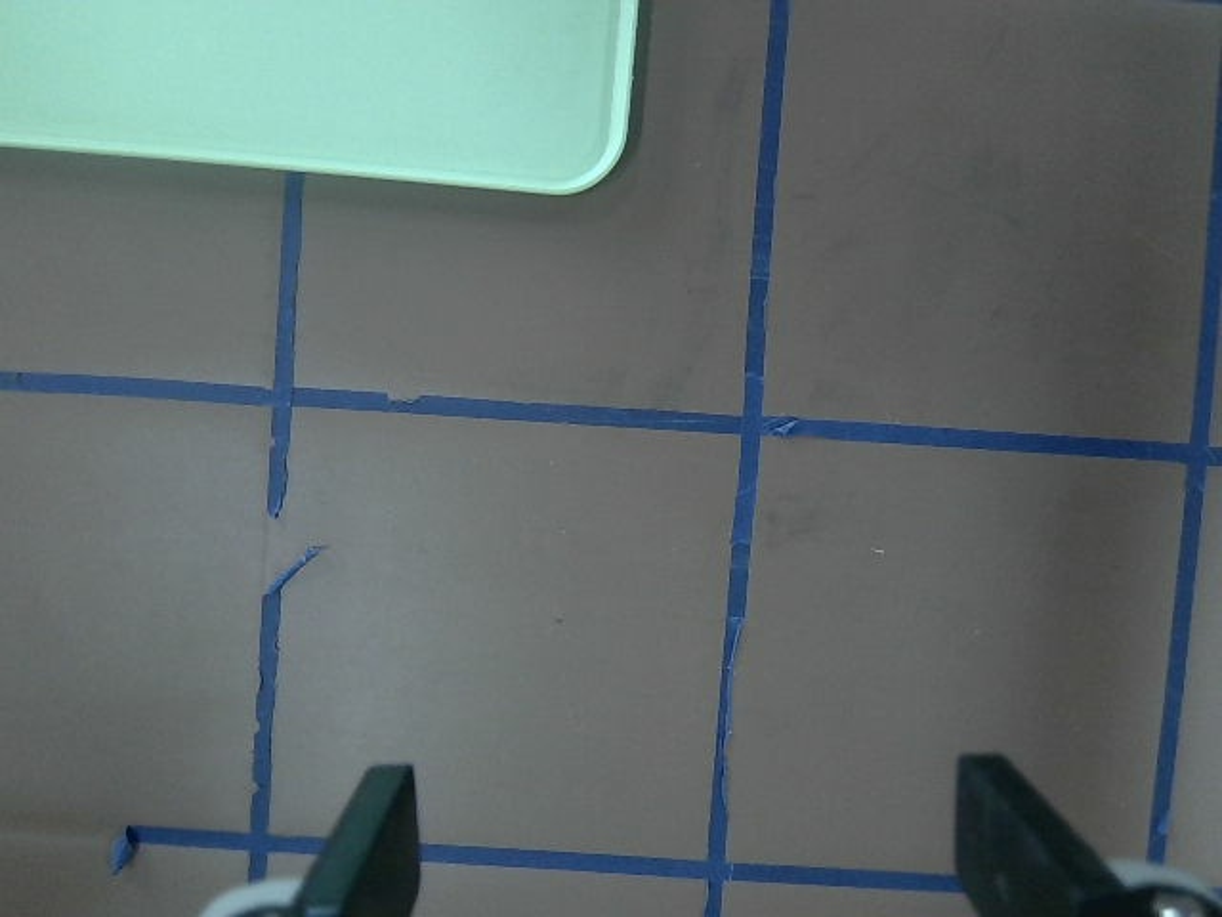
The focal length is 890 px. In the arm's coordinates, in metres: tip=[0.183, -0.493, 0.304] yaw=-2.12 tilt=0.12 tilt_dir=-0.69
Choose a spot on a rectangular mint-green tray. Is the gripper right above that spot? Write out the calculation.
Rectangular mint-green tray: at (485, 94)
Where the gripper would land: (634, 582)
Gap right in the image ≈ -0.069 m
Gap up in the image ≈ 0.252 m
Image right, in the arm's axes = (cos(yaw), sin(yaw)) = (cos(-2.12), sin(-2.12)) = (-0.522, -0.853)
Image up, in the arm's axes = (-sin(yaw), cos(yaw)) = (0.853, -0.522)
Move = gap right · image right + gap up · image up = -0.069 · (-0.522, -0.853) + 0.252 · (0.853, -0.522) = (0.251, -0.073) m
New position = tip + move = (0.183, -0.493) + (0.251, -0.073) = (0.434, -0.566) m
Length of the move = √(0.251² + (-0.073)²) = 0.261 m
Lined up (within 0.02 m)? 0.261 ≥ 0.02, so no
